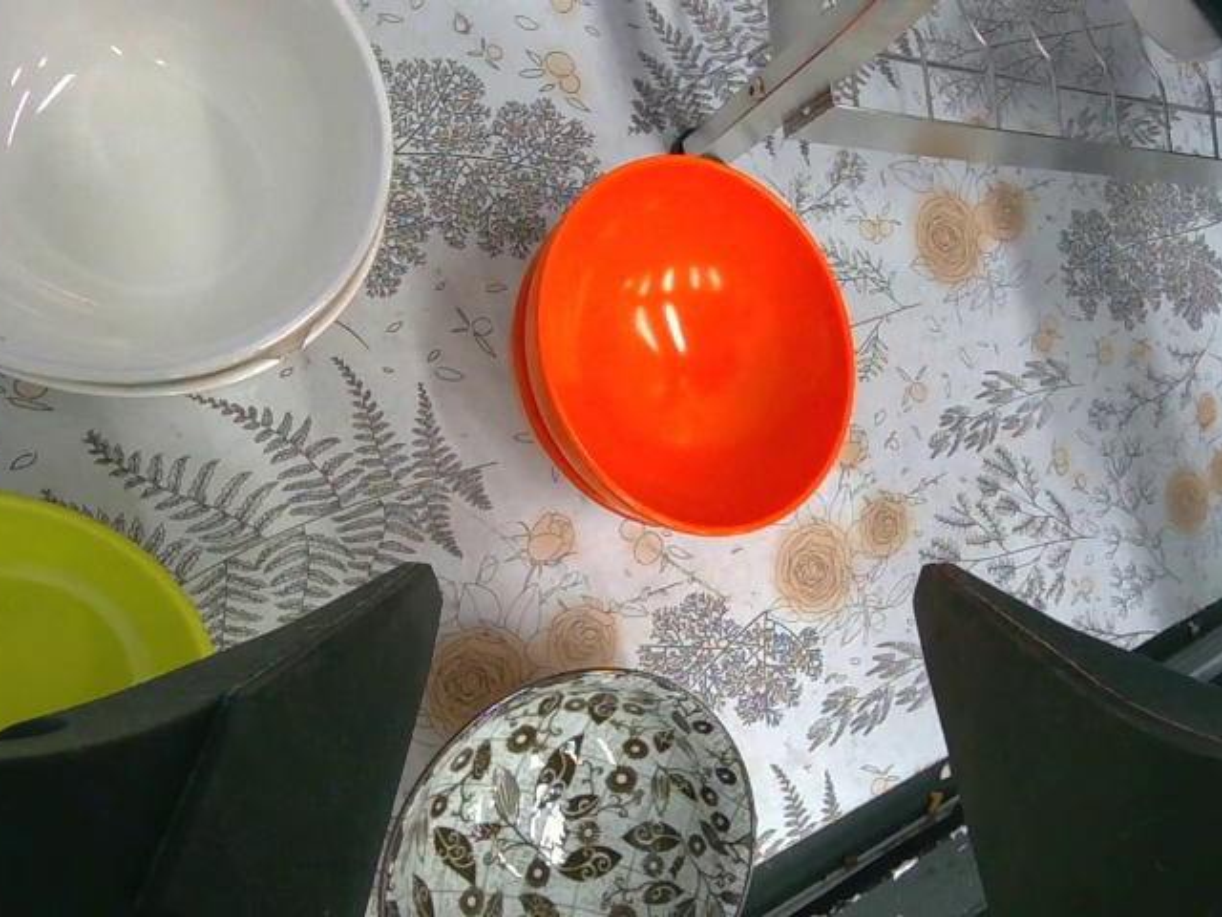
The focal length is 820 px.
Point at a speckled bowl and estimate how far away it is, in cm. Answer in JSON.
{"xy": [579, 812], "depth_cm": 29.2}
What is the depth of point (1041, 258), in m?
0.419
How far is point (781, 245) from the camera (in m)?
0.266
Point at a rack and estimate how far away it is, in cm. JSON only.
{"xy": [1030, 85], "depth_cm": 41.9}
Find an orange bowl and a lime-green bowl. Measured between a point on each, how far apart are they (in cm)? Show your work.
Orange bowl: at (686, 310), depth ~ 26.4 cm
Lime-green bowl: at (39, 616), depth ~ 22.1 cm
Gap across the image ~ 19.8 cm
Depth gap = 26.4 - 22.1 = 4.3 cm
Distance = sqrt(gap across the image**2 + depth gap**2) = sqrt(19.8**2 + 4.3**2) = 20.3 cm
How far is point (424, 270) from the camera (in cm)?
28.2
